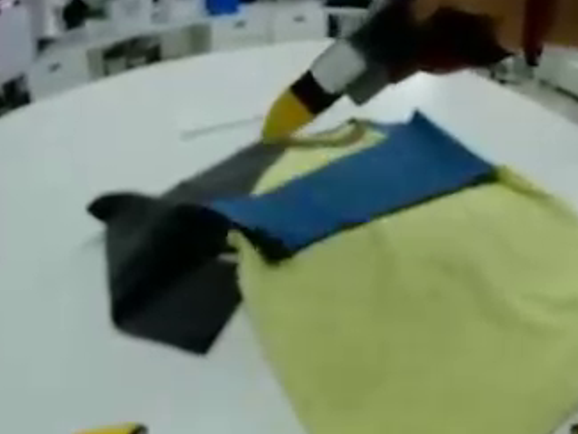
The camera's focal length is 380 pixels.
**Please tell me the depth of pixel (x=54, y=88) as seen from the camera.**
184.8 centimetres

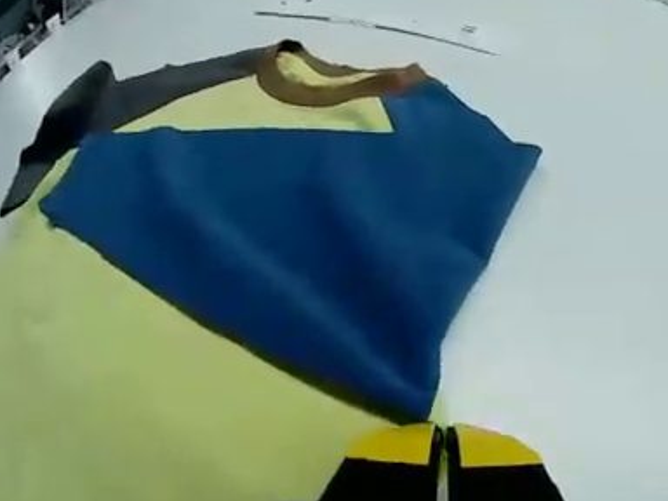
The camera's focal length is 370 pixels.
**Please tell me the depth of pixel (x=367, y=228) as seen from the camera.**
15.3 centimetres

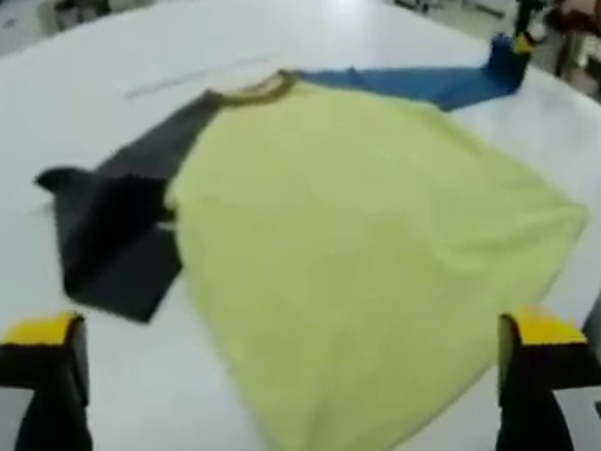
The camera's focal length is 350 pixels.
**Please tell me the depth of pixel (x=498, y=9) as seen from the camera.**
339.9 centimetres

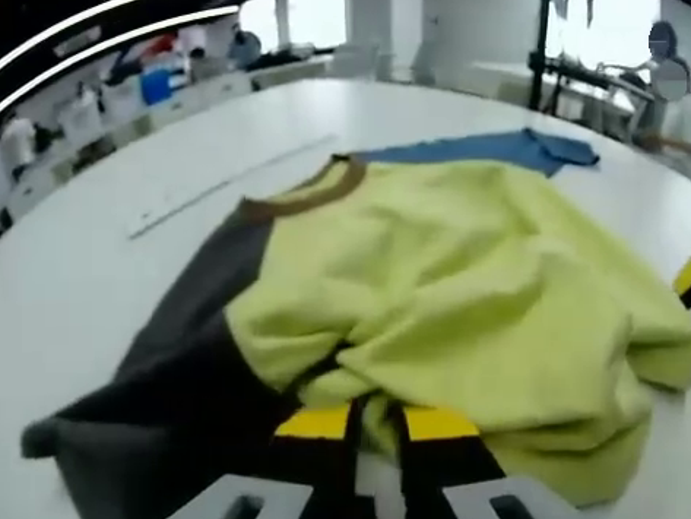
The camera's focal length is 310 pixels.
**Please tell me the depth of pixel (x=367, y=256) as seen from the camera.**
15.3 centimetres

